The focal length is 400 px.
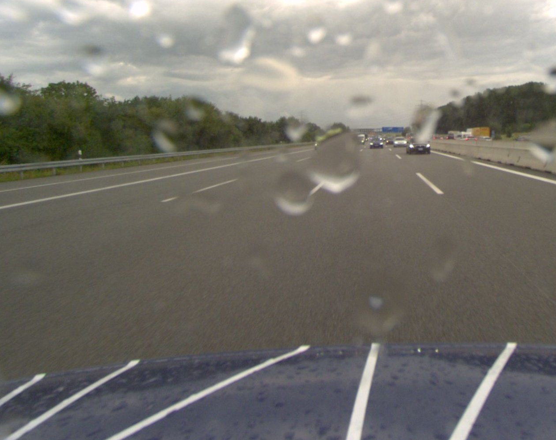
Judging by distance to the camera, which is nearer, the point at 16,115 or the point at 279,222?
the point at 279,222

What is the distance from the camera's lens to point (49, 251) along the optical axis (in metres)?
7.69

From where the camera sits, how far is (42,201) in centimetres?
1426

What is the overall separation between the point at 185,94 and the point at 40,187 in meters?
49.0

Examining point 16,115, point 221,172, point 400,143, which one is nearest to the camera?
point 221,172

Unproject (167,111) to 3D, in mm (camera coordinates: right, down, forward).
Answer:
(-14157, -14802, 57448)

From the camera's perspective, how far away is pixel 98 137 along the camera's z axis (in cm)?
4283

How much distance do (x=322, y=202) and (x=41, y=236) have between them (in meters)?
5.61

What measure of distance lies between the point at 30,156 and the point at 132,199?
27166 millimetres

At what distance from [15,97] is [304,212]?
35.1m

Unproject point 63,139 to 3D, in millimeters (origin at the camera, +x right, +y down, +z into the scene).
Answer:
(-17150, -7099, 38274)

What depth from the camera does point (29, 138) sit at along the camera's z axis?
35.8m

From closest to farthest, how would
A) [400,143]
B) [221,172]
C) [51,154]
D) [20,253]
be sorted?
[20,253] < [221,172] < [51,154] < [400,143]

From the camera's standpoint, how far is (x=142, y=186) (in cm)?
1735

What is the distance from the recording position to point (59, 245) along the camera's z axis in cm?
817

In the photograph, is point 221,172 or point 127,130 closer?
point 221,172

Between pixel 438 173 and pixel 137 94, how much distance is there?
56.3 meters

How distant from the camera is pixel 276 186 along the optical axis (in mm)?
14791

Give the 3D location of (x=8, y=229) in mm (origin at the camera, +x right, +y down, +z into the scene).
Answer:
(-5223, 48, 9946)

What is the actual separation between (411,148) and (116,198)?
26.4 m

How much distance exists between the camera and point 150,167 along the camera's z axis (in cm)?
2905

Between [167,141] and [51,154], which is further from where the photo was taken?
[167,141]

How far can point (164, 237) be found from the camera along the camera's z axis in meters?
8.05
